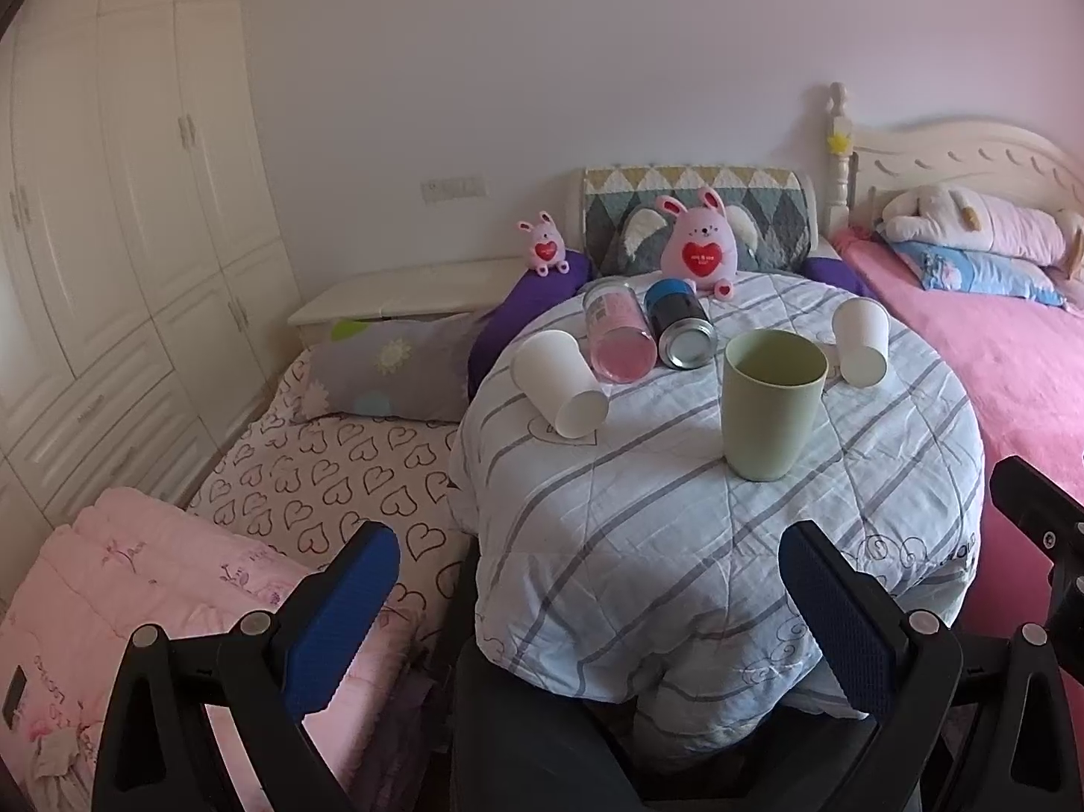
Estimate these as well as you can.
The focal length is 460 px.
The span of the pink tumbler located at 623,350 from edge to edge is 6 centimeters.
Of the pink tumbler located at 623,350 and the heart-print mattress located at 291,485, the one farther from the camera is the heart-print mattress.
The striped quilt located at 627,576 lies at a distance from the green cup located at 776,370 of about 19 centimeters.
Of the striped quilt located at 627,576 and the dark can located at 685,337, the more remote from the camera is the dark can.
Straight-line distance, the pink tumbler located at 623,350 to the heart-print mattress located at 291,485: 101 centimeters.
